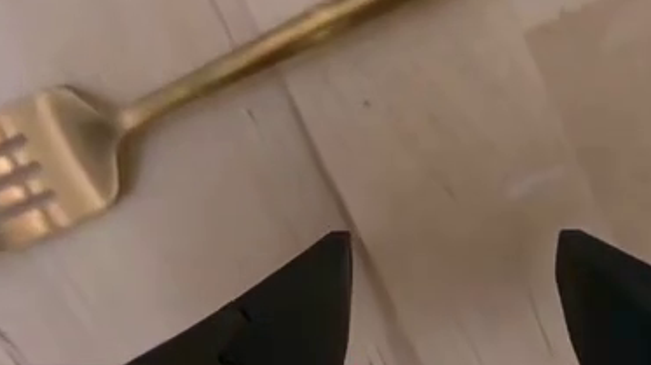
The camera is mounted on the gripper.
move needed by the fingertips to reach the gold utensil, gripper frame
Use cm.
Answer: left: 8.8, up: 1.3, forward: 0.8
